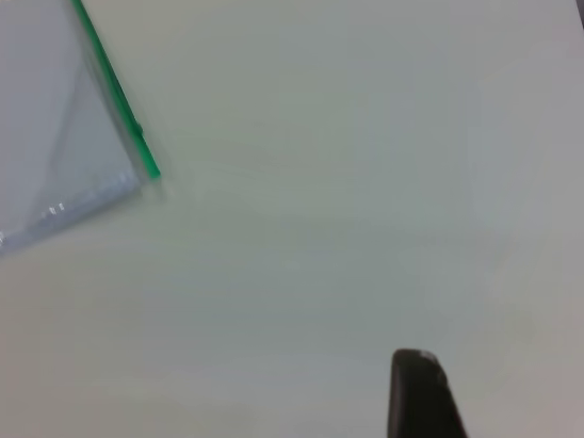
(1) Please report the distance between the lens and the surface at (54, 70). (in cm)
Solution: Approximately 62.5 cm.
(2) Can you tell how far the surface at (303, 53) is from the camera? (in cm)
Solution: Approximately 64.7 cm.
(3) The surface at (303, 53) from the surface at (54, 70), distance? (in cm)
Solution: Approximately 24.2 cm.
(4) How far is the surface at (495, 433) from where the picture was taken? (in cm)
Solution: Approximately 45.8 cm.
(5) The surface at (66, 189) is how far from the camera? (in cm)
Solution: Approximately 55.6 cm.
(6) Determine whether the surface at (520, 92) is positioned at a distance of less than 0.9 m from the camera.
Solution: Yes.
